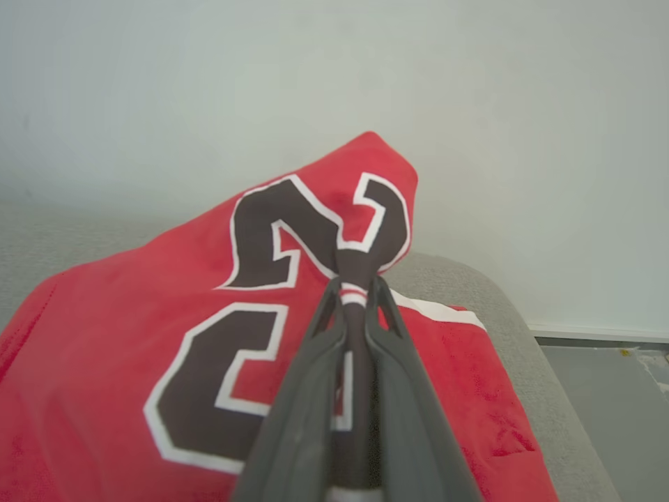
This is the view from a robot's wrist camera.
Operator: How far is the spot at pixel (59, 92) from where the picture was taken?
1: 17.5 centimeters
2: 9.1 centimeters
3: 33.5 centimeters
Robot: 3: 33.5 centimeters
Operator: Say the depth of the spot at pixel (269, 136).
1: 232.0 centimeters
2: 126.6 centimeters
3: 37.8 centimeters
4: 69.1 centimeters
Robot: 3: 37.8 centimeters
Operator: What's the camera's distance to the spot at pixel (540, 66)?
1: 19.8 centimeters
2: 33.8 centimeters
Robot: 2: 33.8 centimeters
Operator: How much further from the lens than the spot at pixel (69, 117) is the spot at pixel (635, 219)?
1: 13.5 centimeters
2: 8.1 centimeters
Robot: 1: 13.5 centimeters
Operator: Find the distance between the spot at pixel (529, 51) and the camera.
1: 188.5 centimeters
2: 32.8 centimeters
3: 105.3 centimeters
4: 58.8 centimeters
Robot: 2: 32.8 centimeters
